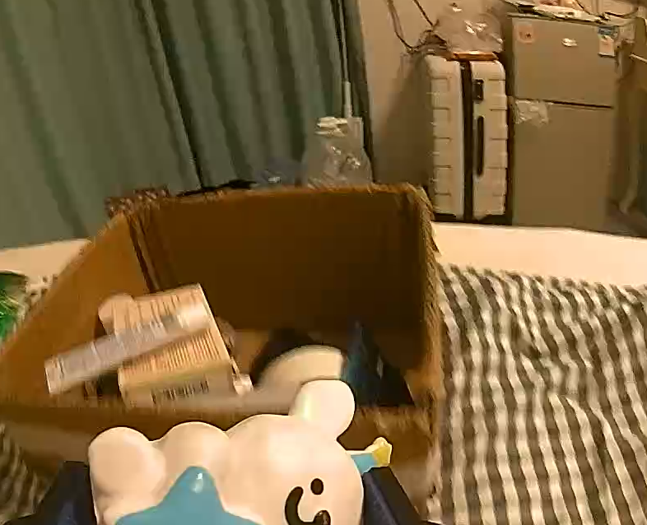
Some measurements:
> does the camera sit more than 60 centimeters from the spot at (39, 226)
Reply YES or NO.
YES
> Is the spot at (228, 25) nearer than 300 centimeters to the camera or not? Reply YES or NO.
YES
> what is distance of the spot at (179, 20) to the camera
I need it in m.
1.994
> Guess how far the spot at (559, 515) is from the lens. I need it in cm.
30.2
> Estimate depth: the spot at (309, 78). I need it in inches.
82.9
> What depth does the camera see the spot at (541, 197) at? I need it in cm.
174.5
